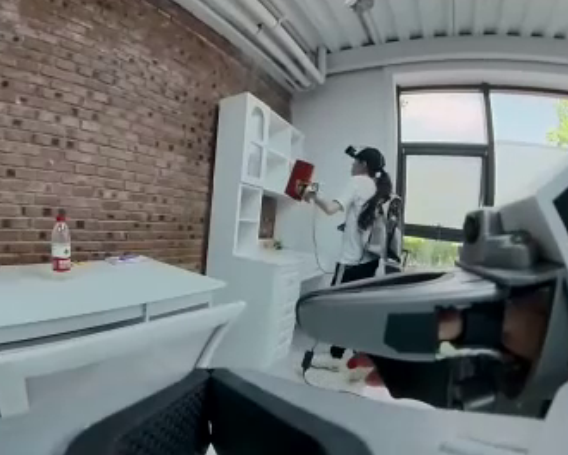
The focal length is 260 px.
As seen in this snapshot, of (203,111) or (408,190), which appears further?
(408,190)

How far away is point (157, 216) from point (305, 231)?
1.585 metres

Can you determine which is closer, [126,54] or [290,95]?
[126,54]

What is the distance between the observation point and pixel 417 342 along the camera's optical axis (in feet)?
0.371

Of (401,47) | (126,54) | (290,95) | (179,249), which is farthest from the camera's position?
(290,95)

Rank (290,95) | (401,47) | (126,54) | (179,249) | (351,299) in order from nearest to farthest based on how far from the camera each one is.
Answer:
(351,299) → (126,54) → (179,249) → (401,47) → (290,95)

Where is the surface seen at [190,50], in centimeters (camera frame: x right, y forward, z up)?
(-61.2, 163.3, 131.8)

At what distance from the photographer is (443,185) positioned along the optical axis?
2.681 metres

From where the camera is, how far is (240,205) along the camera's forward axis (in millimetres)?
1936

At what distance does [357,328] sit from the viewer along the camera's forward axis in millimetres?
124

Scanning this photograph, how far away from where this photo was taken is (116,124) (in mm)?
1199

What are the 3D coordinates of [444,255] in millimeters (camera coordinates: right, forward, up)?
(1690, 2662, -272)

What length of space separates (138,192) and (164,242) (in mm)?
383

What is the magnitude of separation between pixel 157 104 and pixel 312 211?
5.826ft

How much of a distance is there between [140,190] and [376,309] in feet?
5.137

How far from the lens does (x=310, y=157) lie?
292.1cm

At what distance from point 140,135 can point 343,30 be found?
7.454 feet

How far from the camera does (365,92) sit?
8.880 ft

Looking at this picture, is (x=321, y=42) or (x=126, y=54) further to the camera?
(x=321, y=42)

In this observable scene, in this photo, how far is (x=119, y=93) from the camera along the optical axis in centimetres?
119.5

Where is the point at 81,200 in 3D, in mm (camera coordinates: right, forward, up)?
(-1015, 1062, 155)

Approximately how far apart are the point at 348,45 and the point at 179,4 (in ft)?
6.019

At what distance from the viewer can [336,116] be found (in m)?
2.834
